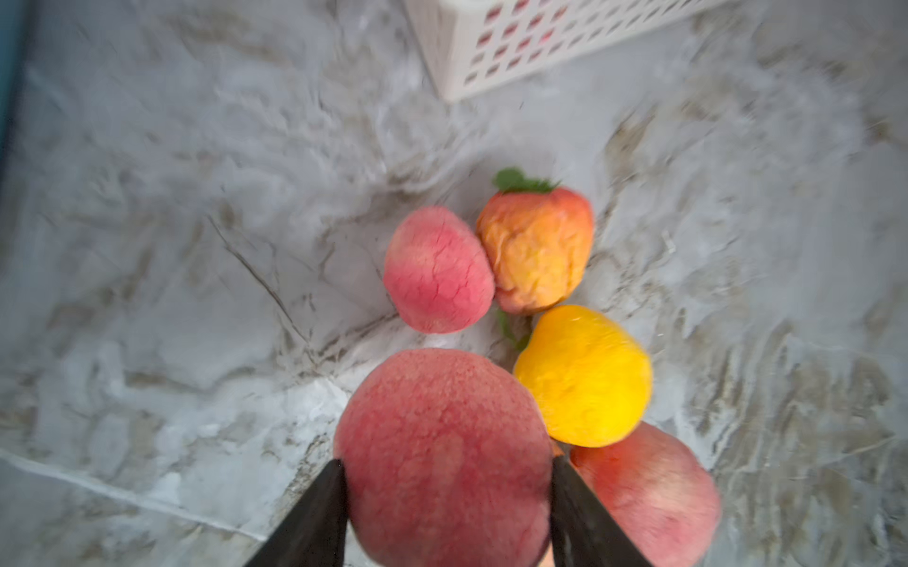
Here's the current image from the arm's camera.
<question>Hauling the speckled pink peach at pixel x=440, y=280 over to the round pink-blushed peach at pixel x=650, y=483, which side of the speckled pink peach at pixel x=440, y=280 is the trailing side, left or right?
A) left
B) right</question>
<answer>A</answer>
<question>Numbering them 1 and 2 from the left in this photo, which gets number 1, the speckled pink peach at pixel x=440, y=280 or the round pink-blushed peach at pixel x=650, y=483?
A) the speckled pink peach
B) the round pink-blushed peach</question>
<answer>A</answer>
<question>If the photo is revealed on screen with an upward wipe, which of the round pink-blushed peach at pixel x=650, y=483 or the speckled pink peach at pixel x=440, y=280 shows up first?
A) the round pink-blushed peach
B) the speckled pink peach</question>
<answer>A</answer>
